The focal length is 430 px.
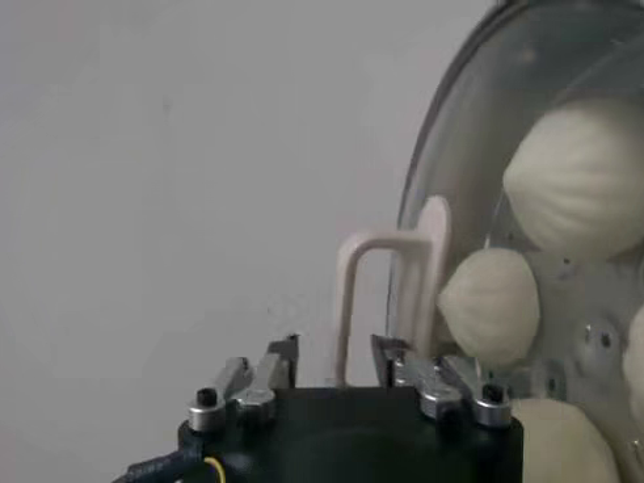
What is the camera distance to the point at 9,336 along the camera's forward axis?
1.633 feet

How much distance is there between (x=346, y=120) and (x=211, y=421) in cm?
43.4

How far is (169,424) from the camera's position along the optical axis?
51.1 centimetres

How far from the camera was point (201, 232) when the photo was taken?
50.9 cm

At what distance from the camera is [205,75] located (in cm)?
50.7

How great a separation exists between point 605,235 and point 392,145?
1.145ft

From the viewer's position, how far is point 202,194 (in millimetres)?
508

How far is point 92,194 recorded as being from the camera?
19.64 inches

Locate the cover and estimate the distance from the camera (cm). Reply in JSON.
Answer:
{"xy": [546, 66], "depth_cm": 23.8}

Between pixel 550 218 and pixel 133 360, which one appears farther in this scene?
pixel 133 360

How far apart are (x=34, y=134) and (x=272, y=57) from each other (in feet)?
0.96

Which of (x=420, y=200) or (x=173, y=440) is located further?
(x=173, y=440)

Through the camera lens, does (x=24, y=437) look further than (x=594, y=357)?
Yes

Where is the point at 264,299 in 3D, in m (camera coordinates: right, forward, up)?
(-0.069, 0.518, -0.070)

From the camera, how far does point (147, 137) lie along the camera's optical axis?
50.1 cm

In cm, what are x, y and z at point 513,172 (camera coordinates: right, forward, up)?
(10.0, 22.8, 3.6)

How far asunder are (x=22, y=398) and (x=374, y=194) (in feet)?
1.60

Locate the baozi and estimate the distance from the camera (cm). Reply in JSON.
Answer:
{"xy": [585, 177], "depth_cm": 20.1}

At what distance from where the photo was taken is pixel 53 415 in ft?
1.65
